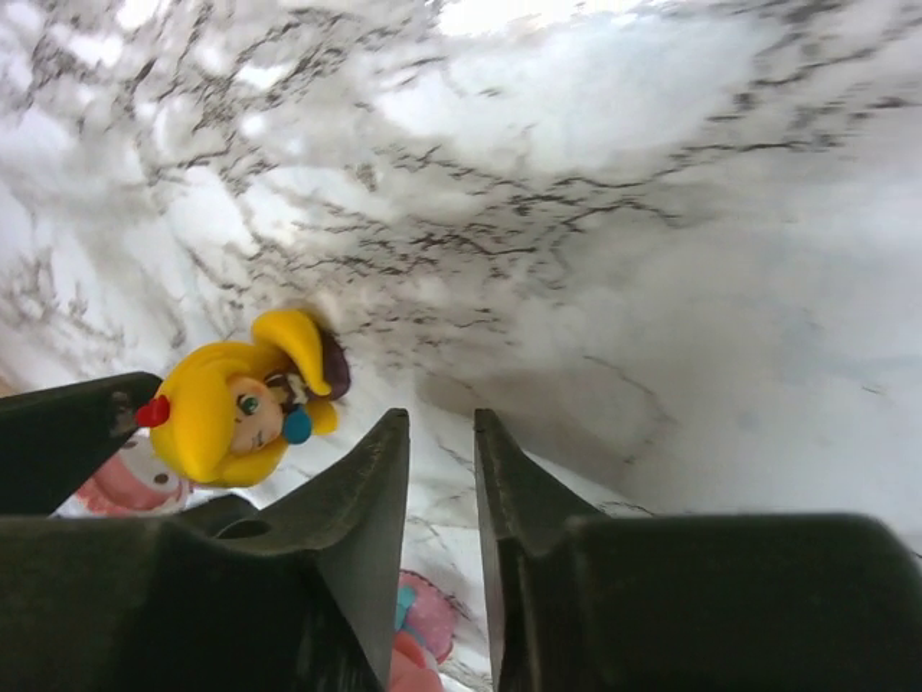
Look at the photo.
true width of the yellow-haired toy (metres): 0.036
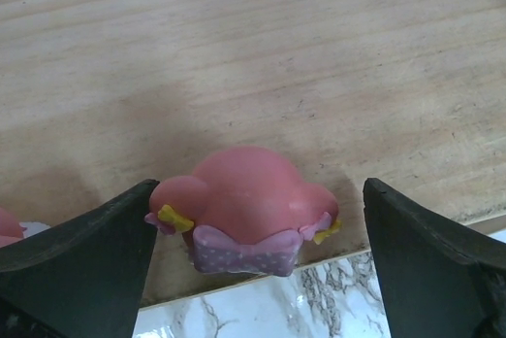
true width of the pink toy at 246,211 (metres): 0.041
